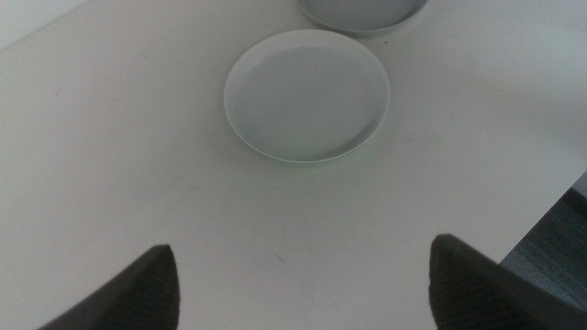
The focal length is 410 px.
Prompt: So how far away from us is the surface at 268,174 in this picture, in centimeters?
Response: It's roughly 46.0 centimeters from the lens.

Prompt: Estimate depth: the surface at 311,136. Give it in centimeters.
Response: Somewhere near 47.2 centimeters.

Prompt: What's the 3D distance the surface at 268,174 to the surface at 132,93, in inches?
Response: My estimate is 8.4 inches.

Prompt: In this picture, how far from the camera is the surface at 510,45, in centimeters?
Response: The camera is 53.8 centimeters from the surface at 510,45.

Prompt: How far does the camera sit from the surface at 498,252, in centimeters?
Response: Roughly 40.5 centimeters from the viewpoint.

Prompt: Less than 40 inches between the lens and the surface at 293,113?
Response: yes

